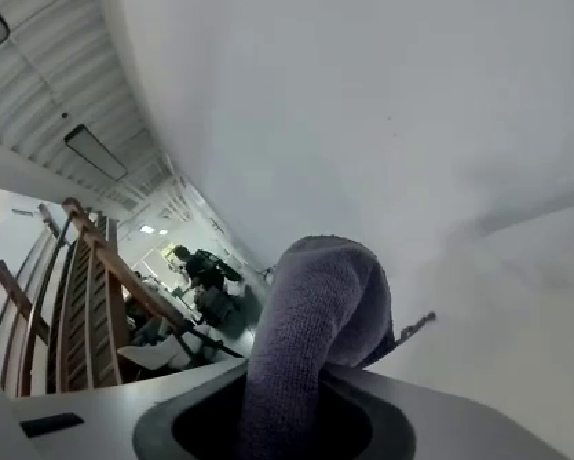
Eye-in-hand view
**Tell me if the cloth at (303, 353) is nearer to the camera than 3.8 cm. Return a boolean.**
false

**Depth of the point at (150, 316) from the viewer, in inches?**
80.7 in

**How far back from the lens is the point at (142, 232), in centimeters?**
379.3 cm

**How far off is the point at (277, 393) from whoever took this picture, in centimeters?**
6.8 cm

